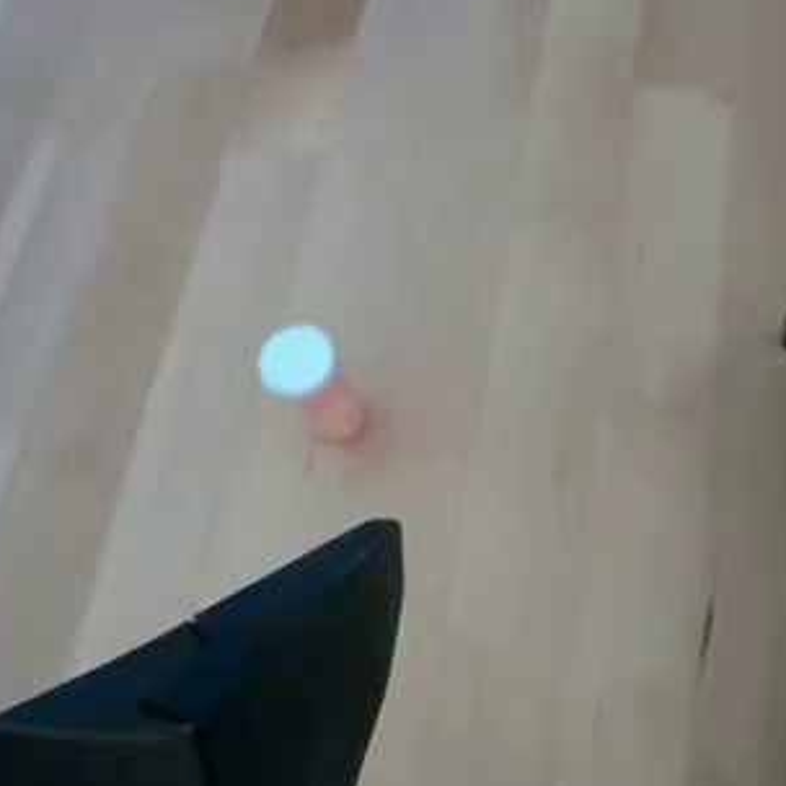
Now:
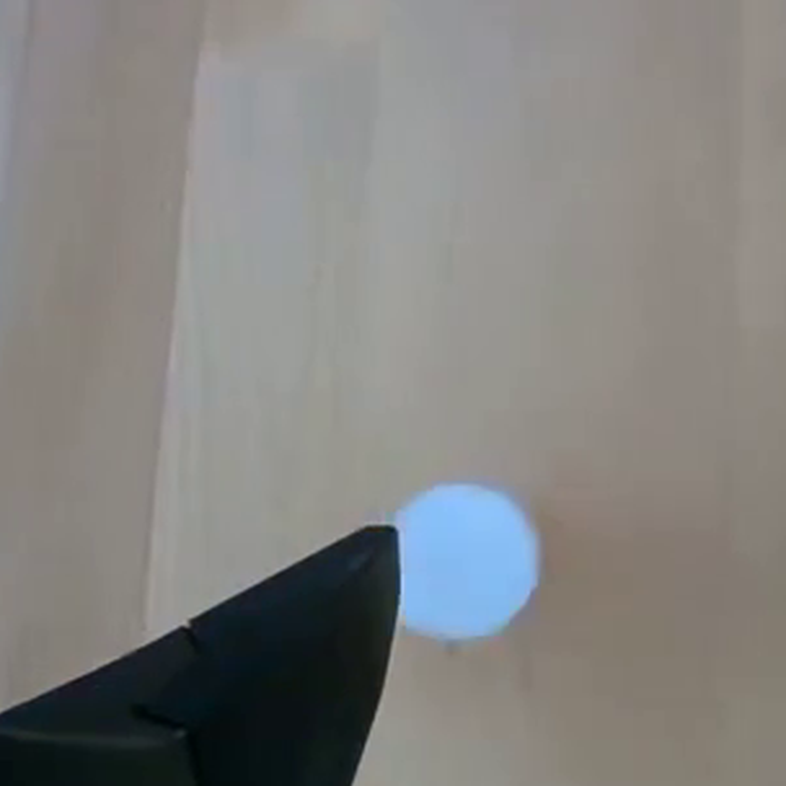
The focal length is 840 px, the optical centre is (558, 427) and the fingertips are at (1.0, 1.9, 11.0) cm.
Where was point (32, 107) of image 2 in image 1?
[126, 181]
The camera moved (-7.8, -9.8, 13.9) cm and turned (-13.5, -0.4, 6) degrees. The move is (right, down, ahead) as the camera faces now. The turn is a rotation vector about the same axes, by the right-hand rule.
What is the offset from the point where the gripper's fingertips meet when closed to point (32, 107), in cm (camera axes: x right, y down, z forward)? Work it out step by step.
Same point in image 1: (126, 181)
Lens distortion: small
Without the rotation = (126, 181) rotated by (13.5, 0.4, -6) degrees = (55, 1)
Disparity in y = 1 - 107 = -106 px
Pixels from centre = 1 - 427 = -426 px
Depth = (focal length * move down - pixels from centre * move ahead) / disparity = (840 * (-9.8) - (-426) * 13.9) / (-106) = (-8232 - (-5921.4)) / (-106) = -2310.6 / (-106) = 21.8 cm
Right of the camera: about -13.8 cm
Down from the camera: about -8.4 cm
From the fingertips = (right, down, depth) - fingertips = (-13.8, -8.4, 21.8) - (1.0, 1.9, 11.0) = (-14.8, -10.3, 10.8) cm
Would the fingertips close on that exact spot? no
